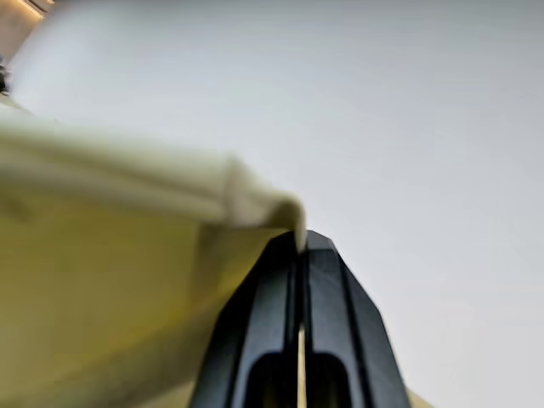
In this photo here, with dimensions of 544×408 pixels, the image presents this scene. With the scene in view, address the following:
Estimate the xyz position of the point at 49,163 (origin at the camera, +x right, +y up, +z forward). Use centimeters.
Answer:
(-5.6, 1.3, 6.3)

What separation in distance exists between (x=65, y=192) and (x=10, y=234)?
0.086 m

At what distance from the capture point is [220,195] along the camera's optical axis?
0.073 m

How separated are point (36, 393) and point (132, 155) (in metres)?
0.138

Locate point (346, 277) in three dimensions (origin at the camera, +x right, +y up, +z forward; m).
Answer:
(0.018, -0.015, 0.067)

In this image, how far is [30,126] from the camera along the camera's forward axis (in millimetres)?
62

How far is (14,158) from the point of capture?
0.201 feet

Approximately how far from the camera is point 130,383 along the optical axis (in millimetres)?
98

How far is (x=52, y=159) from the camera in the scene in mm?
64

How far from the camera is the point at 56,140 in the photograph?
2.50 inches

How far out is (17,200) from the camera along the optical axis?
0.113 metres

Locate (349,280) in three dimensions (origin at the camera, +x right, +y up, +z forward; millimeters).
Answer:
(19, -16, 67)

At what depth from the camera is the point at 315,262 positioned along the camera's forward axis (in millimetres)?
69

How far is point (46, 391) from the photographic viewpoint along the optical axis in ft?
0.389
